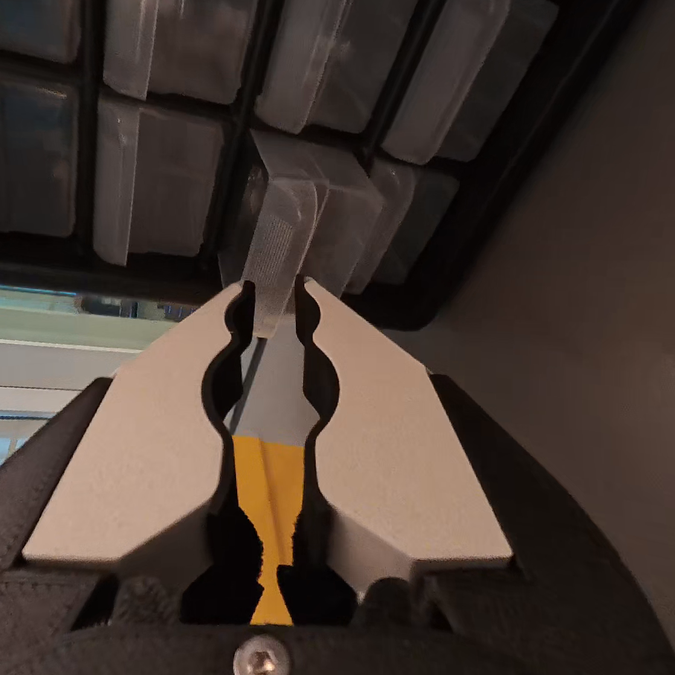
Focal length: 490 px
lens-to-pixel [177, 194] distance (inches) ... 6.3
camera-to-pixel [176, 67] distance (inches) ... 5.3
direct distance pixel [177, 194]–pixel [672, 375] (inches) ... 6.2
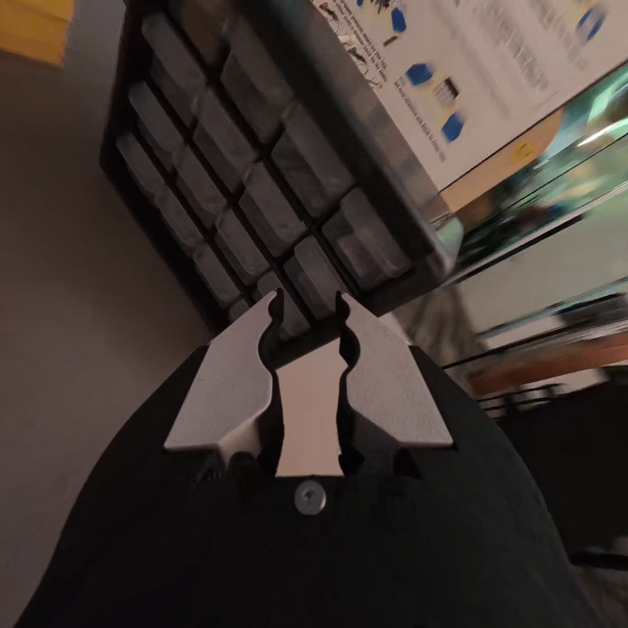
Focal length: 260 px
lens-to-pixel [213, 560] distance (inches) ... 1.7
camera-to-pixel [379, 115] distance (inches) ... 7.8
direct distance pixel [537, 151]–pixel [158, 187] (inches) ... 16.0
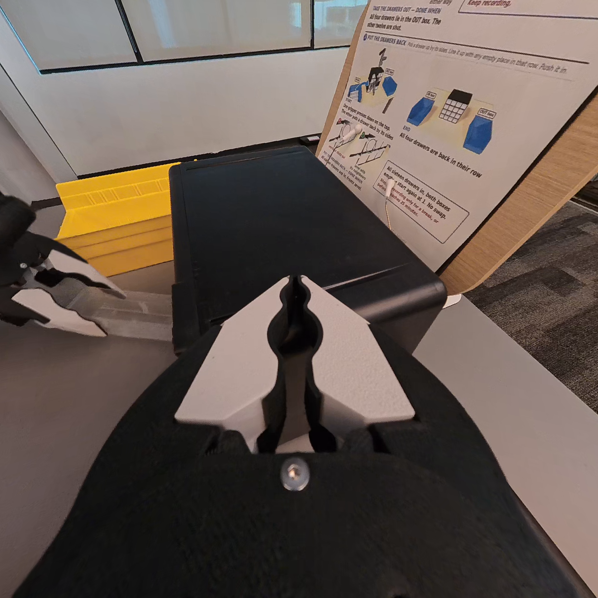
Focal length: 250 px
lens-to-pixel [582, 409] distance (inches) ... 12.0
camera-to-pixel [467, 196] distance (inches) ... 8.9
direct distance pixel [109, 143]–pixel [223, 64] (inches) ... 48.7
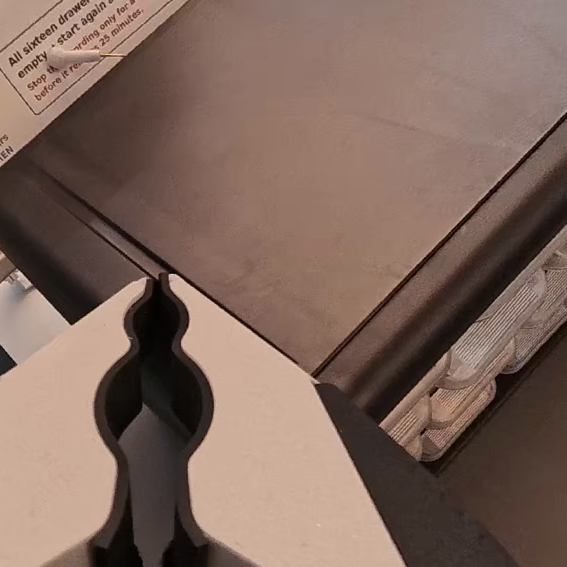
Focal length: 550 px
lens-to-pixel [7, 0] distance (inches) ... 10.1
camera-to-pixel [109, 286] distance (inches) ... 6.1
direct distance pixel [272, 374]–pixel [7, 0] (inches) ... 10.1
